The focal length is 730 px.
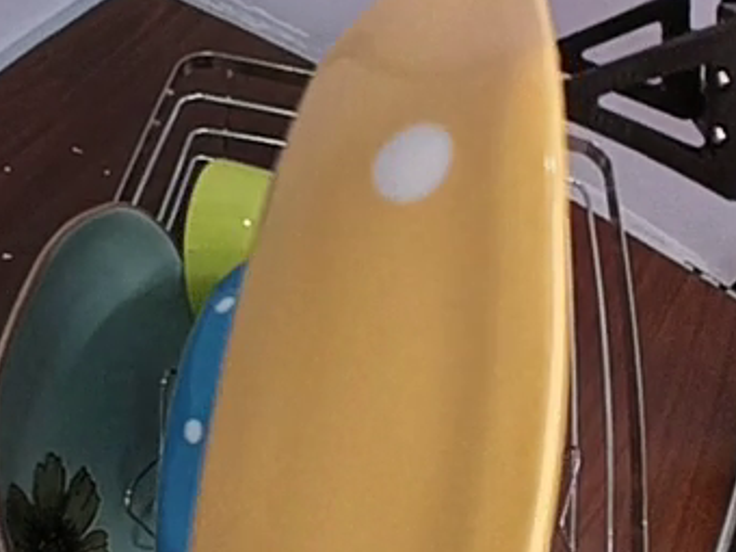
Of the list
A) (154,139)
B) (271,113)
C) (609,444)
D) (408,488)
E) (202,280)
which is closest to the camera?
(408,488)

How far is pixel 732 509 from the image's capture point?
0.475m

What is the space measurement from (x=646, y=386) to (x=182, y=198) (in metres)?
0.378

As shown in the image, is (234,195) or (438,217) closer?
(438,217)

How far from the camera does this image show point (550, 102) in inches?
2.07

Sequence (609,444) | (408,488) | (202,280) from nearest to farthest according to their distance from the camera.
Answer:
(408,488) < (202,280) < (609,444)

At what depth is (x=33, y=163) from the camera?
0.528m

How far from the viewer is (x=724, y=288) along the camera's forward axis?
624 mm

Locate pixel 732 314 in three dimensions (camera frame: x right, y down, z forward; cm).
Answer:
(31.6, 3.6, 57.9)

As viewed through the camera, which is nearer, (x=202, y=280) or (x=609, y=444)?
(x=202, y=280)

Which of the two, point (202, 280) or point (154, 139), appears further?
point (154, 139)

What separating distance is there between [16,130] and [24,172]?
0.049 meters

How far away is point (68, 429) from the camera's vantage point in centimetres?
29.8

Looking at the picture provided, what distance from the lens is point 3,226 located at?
0.490 m

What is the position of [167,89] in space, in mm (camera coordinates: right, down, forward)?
(-172, -161, 598)

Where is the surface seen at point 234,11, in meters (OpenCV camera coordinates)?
(-0.140, -0.284, 0.739)

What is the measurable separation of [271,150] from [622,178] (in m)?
0.326

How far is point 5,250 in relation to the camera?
0.479 meters

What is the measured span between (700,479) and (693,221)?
26.1 cm

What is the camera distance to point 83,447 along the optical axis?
31.0 cm

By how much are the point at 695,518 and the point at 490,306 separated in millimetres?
506

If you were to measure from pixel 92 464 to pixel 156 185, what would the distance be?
0.273 meters

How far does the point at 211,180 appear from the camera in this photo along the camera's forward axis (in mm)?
396
